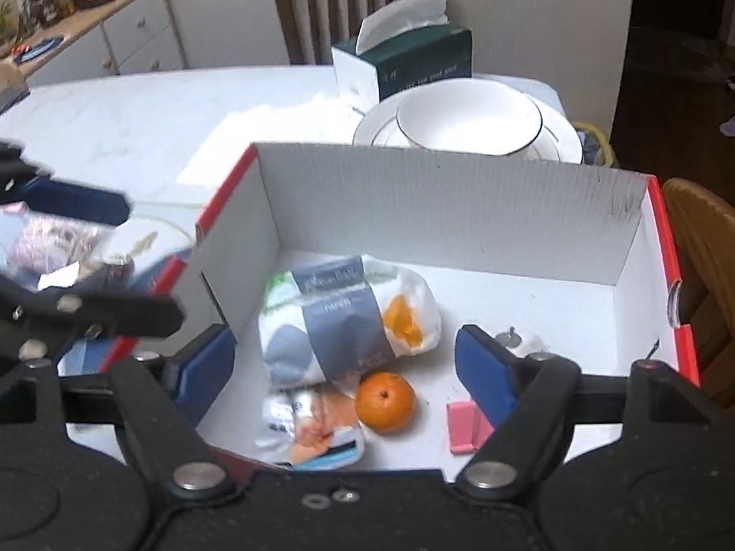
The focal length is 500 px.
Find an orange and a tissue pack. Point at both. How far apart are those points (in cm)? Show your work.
Orange: pixel (386, 402), depth: about 27.2 cm
Tissue pack: pixel (338, 323), depth: about 28.2 cm
Difference across the image: about 5.4 cm
Depth difference = 28.2 - 27.2 = 1.0 cm
Total distance = sqrt(difference across the image^2 + depth difference^2) = sqrt(5.4^2 + 1.0^2) = 5.5 cm
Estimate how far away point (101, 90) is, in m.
0.74
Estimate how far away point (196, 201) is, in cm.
48.0
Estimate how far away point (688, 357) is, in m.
0.18
